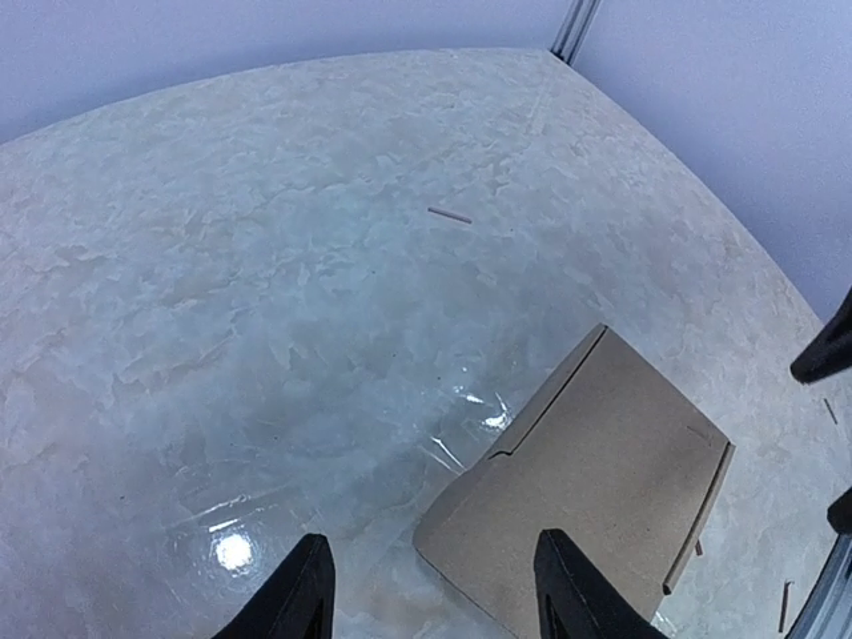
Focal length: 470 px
What direction, left or right, puts the gripper in line with the cardboard at 610,459?
Options: left | right
Answer: right
how far left-right is the thin stick at 439,212 relative to the hand
[cm]
Answer: right: 1.0 centimeters
What forward advance puts the fingertips level with the thin stick at 439,212?
Options: 113.2 centimeters | 58.3 centimeters | 30.0 centimeters
Answer: 30.0 centimeters
What is the distance between the camera and the cardboard at 610,459?
Options: 43.8 centimeters | 20.5 centimeters
Answer: 20.5 centimeters
